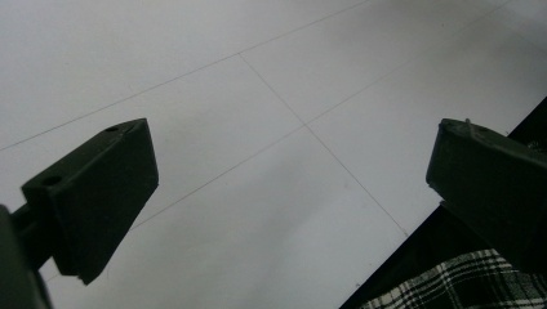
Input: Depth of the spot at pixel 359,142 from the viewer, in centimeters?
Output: Looks like 22.1 cm.
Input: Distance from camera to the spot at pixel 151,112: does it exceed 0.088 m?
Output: Yes.
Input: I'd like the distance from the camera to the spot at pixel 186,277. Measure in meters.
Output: About 0.157 m from the camera.
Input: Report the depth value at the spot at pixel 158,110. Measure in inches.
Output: Close to 8.2 in.
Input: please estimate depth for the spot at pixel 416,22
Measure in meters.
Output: Maybe 0.312 m.
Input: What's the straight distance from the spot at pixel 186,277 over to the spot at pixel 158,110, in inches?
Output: About 4.8 in, straight-line.
